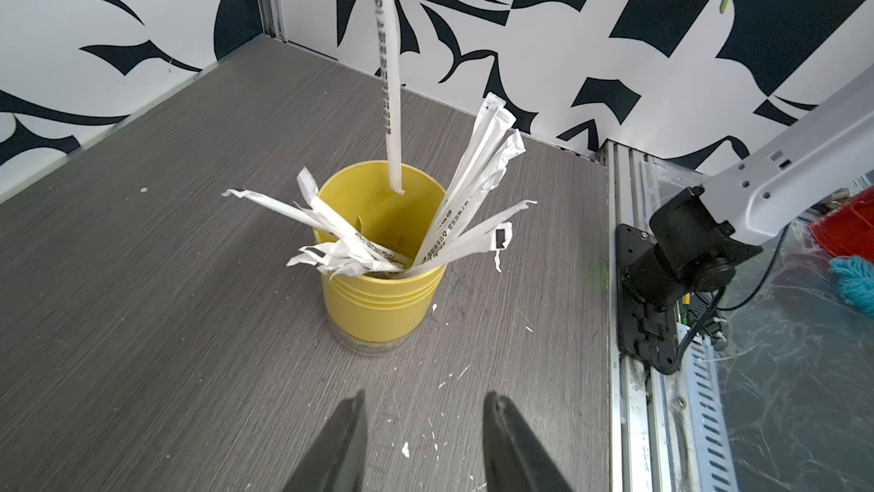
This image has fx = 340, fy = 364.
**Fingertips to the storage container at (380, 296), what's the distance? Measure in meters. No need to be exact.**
approximately 0.15 m

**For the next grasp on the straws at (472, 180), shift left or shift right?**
right

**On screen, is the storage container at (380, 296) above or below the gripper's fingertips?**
above

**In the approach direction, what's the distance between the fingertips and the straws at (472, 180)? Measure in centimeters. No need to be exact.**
approximately 18 cm

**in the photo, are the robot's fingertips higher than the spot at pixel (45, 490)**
yes

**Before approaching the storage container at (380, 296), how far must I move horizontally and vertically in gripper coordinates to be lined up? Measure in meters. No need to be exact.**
left by 0.03 m / down by 0.07 m

